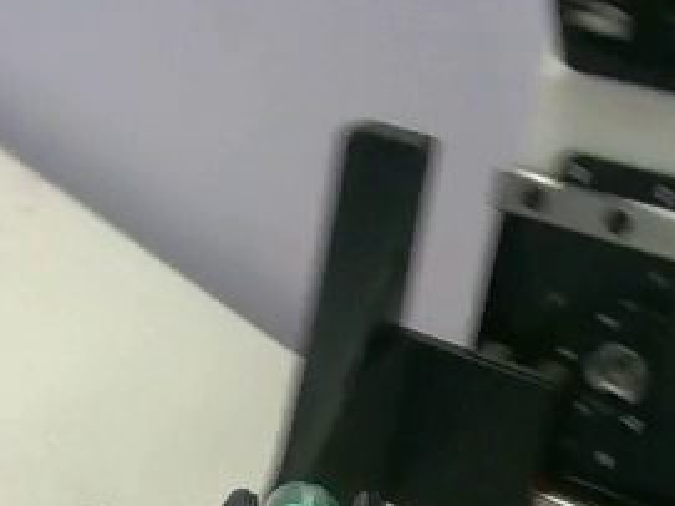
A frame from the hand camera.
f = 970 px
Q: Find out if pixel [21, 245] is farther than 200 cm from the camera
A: no
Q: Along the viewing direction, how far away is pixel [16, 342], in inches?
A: around 27.8 in
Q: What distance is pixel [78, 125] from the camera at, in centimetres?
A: around 88.8 cm
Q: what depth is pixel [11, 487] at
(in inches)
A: around 23.7 in
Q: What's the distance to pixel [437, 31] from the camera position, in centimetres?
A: around 74.4 cm
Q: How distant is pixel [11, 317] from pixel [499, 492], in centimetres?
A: around 56.5 cm
